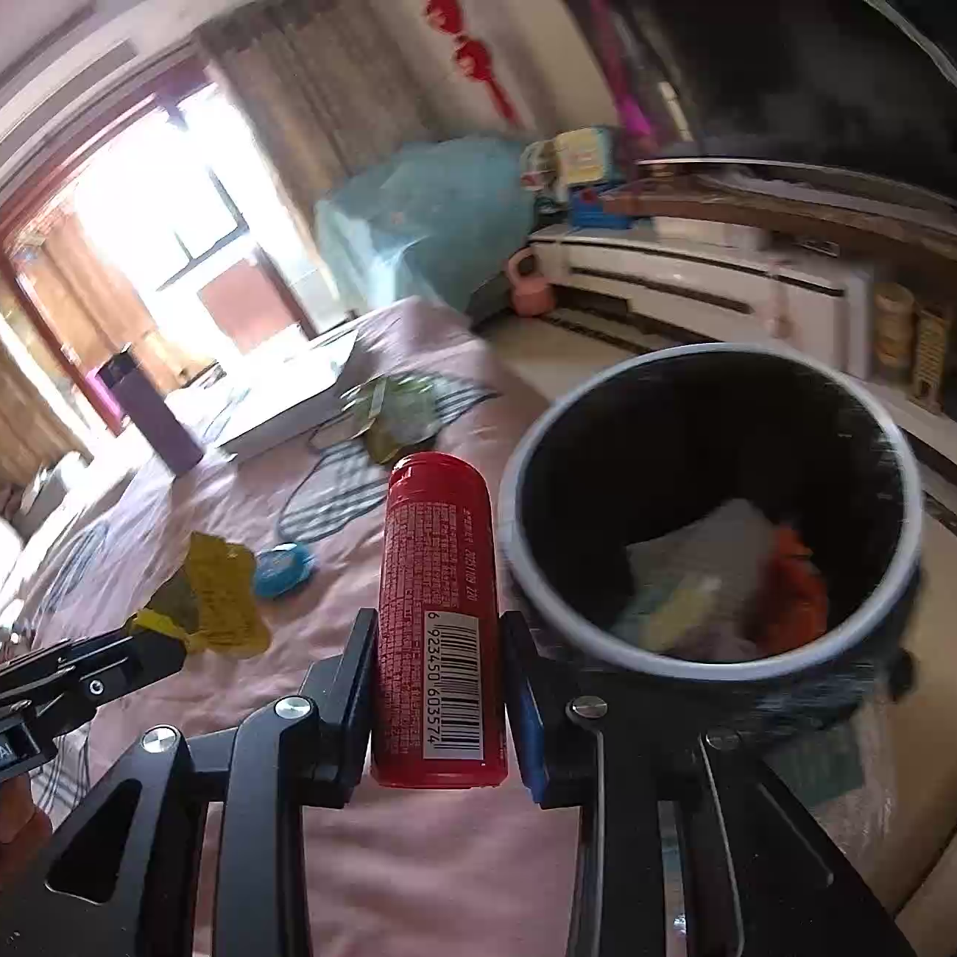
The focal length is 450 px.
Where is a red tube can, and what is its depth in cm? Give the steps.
Location: (438, 612)
Edges: (379, 620), (498, 620)
Apparent size = 498 − 379 = 119 px
Physical size ≈ 2.8 cm
Distance from the camera = focal length × physical size / apparent size = 450 × 2.8 / 119 = 10.6 cm
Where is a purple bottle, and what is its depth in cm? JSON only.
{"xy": [147, 413], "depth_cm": 51.2}
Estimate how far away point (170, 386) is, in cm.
337.4
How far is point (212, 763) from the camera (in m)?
0.064
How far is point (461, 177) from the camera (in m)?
1.391
